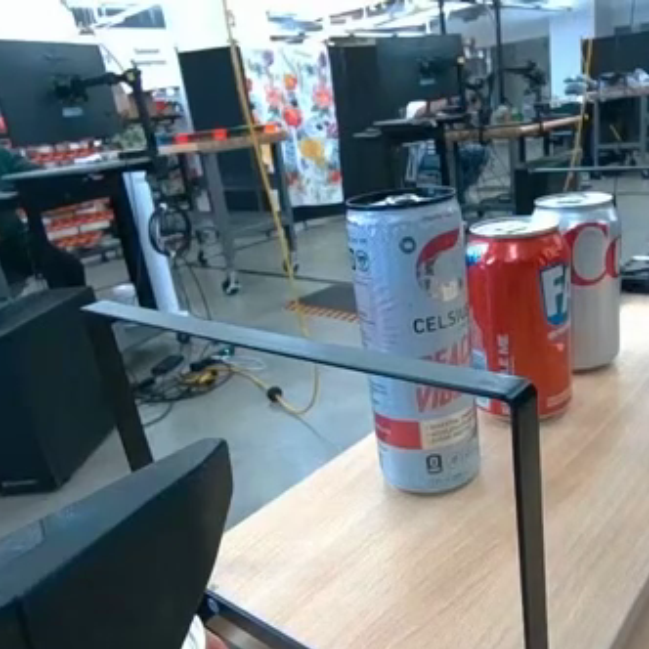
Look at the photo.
Input: what side of the gripper is the Diet Coke can located at column 577, row 212 on, horizontally speaking, in this image? Return JSON.
Output: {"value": "right"}
Input: is the orange can located at column 517, row 247 right of your jaws? Return JSON.
Output: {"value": true}
